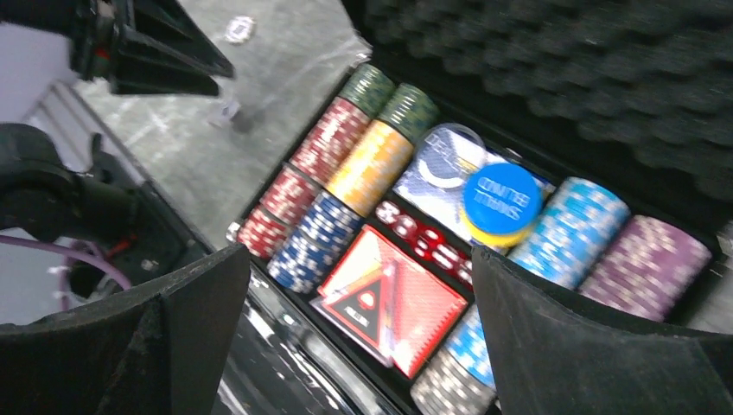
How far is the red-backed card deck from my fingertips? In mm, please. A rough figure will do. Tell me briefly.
122 mm, roughly.
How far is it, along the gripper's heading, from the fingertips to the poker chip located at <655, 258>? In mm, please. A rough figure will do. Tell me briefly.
About 28 mm along the axis.
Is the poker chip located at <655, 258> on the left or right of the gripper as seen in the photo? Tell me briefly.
Right, as far as I can tell.
